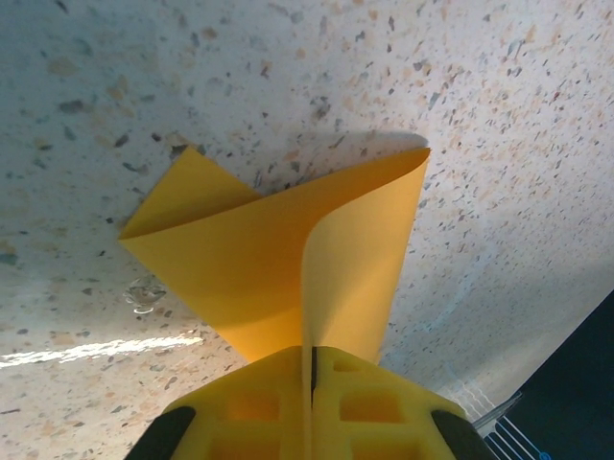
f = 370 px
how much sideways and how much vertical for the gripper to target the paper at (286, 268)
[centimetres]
Lining the jaws up with the paper requires a translation of 0.6 cm to the left and 2.3 cm up.
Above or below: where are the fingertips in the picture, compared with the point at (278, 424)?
The fingertips appear above the point at (278, 424) in the picture.
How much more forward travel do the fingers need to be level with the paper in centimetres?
In the gripper's forward direction, the gap from the tips to the paper measures 1.0 cm.
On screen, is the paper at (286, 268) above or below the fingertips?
In the image, the paper at (286, 268) is above the fingertips.
